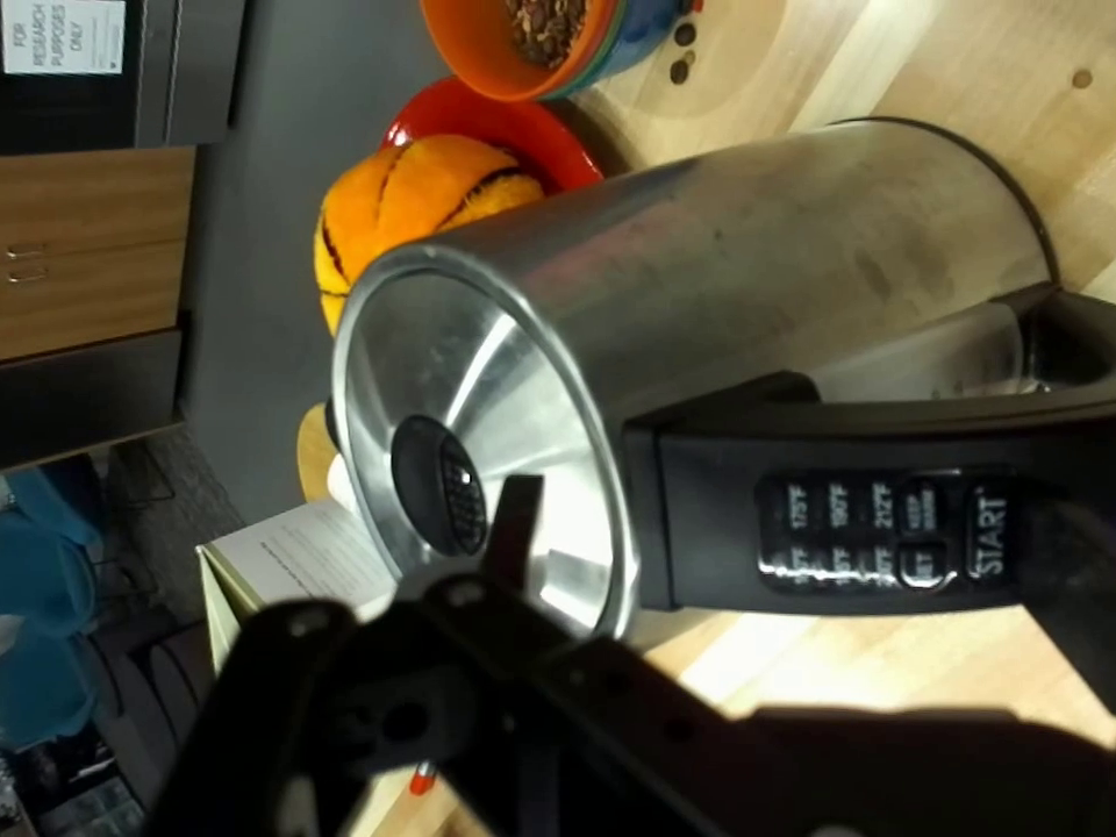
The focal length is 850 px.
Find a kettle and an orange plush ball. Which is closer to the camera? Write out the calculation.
Kettle: at (762, 338), depth ≈ 20.4 cm
Orange plush ball: at (431, 184), depth ≈ 42.1 cm
Comparison: 20.4 < 42.1
Answer: kettle
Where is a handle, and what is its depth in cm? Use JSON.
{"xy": [818, 507], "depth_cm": 16.7}
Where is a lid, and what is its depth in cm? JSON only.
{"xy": [463, 399], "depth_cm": 20.4}
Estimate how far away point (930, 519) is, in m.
0.163
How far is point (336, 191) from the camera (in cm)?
45.1
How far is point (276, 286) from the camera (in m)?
3.105
